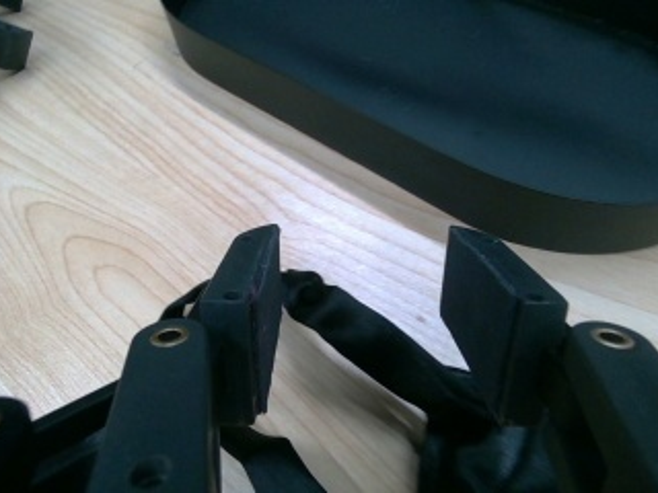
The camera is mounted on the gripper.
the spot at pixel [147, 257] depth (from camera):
17.2 centimetres
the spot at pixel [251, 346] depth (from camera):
7.5 centimetres
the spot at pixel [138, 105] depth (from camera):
22.1 centimetres
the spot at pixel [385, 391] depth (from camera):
14.1 centimetres
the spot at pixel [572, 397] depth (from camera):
6.7 centimetres
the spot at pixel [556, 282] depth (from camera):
15.7 centimetres
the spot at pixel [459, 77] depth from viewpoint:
21.4 centimetres
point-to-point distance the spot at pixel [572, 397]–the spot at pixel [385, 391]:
8.0 centimetres
